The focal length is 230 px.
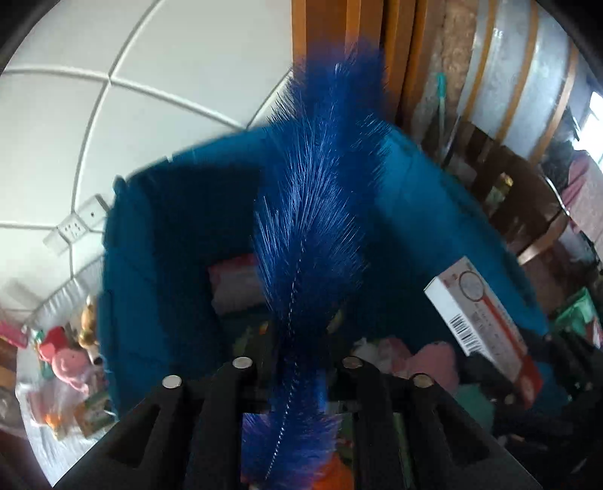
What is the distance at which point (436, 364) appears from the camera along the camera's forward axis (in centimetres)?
22.7

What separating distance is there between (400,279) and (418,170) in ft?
0.600

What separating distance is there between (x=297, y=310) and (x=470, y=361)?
0.418 feet

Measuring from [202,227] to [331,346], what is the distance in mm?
353

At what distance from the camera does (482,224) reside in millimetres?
190

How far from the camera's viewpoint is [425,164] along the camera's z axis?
0.792ft

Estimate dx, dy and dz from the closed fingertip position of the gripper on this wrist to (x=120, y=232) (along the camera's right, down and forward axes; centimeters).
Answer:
(-19.7, -6.2, 7.3)

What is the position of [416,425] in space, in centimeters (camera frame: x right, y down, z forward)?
(3.5, 5.0, 4.9)

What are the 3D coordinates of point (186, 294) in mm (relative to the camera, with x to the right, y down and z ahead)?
(-174, 59, 331)

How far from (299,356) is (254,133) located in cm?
30.0

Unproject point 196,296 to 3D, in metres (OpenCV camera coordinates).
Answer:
(-0.172, 0.067, 0.365)

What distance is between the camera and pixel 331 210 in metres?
0.097

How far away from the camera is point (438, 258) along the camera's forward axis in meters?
0.269

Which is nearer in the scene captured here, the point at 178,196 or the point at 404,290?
the point at 178,196

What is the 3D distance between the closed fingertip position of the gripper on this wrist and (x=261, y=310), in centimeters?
32.7

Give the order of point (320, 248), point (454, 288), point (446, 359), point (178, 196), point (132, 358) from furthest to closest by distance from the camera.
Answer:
point (178, 196) > point (446, 359) > point (132, 358) > point (454, 288) > point (320, 248)

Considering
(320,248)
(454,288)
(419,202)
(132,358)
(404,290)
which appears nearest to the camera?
(320,248)

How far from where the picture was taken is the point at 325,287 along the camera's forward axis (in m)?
0.099

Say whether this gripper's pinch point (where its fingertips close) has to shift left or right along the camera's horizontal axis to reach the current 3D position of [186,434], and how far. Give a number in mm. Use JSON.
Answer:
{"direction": "left", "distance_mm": 36}

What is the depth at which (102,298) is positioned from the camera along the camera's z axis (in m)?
0.149

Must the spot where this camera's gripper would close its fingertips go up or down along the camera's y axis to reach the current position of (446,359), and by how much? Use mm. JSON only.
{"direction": "down", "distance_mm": 92}

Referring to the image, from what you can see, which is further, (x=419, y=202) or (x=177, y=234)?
(x=177, y=234)

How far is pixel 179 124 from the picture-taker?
45.6 cm

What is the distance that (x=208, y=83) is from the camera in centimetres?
41.5

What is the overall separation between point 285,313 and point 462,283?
11.6 cm

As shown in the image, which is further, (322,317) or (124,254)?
(124,254)

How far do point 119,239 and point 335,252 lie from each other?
0.232 meters
